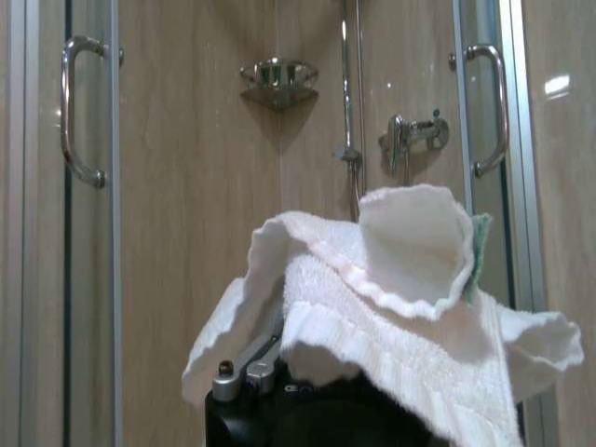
How far from the camera would you say the point at (x=283, y=120) is, in millimetres? The point at (x=283, y=120) sits about 906 mm away.
What's the distance from my viewpoint to the point at (x=278, y=78), in millimetres? 822 mm, roughly.
How far do you reckon the point at (x=278, y=78) is from the point at (x=283, y=120), in millimetres? Just about 105 mm.
